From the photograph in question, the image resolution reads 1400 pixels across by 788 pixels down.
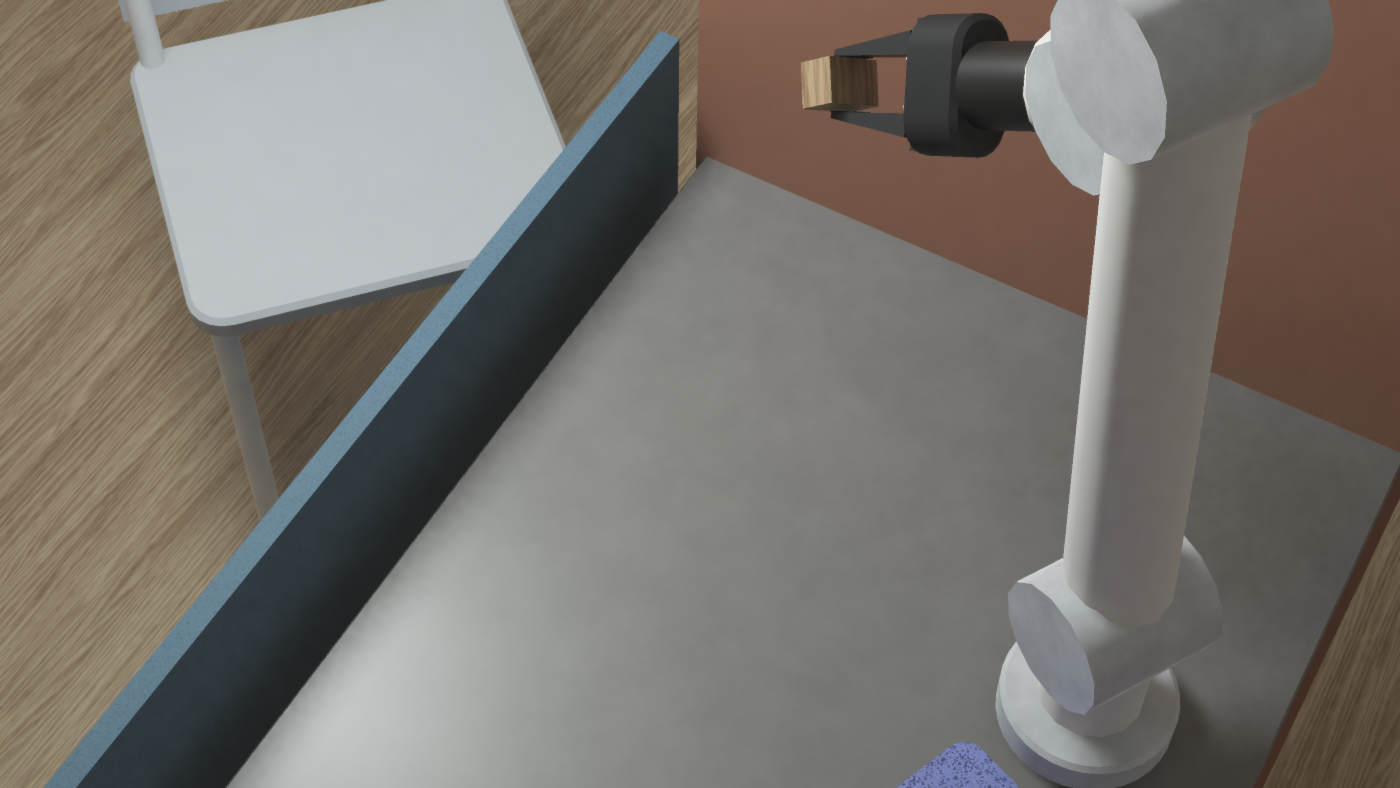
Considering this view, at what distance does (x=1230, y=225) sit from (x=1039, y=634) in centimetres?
41.4

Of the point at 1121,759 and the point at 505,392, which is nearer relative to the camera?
the point at 1121,759

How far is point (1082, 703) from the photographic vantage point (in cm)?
162.7

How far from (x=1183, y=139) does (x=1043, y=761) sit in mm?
635

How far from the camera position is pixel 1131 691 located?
1.674 meters

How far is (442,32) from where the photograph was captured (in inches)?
102.12

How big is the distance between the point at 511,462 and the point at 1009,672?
45.7cm

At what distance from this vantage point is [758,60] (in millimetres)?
1984

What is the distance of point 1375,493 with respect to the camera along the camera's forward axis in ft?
6.242

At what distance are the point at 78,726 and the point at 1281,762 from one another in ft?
4.494

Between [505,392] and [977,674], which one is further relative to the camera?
[505,392]

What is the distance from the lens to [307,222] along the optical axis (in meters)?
2.421

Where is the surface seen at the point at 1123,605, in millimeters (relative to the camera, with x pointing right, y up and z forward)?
(297, -148, 1583)

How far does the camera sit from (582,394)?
6.407 feet

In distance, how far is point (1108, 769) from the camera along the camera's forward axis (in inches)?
67.29

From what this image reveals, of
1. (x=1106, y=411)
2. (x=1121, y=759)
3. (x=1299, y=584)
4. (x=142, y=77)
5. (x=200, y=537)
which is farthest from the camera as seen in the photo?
(x=200, y=537)

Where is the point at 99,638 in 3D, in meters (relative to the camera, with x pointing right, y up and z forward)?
(-0.703, -0.286, 2.641)
